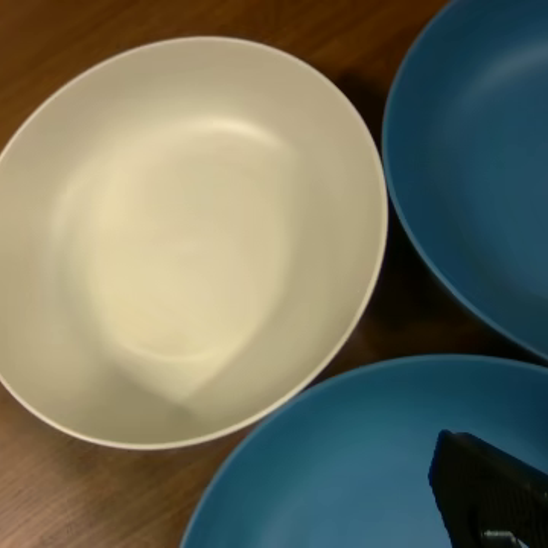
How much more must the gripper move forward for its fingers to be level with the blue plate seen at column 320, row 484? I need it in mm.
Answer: That'd be 79 mm.
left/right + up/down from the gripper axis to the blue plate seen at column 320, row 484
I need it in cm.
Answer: Move the gripper 4.6 cm to the right and 9.6 cm down.
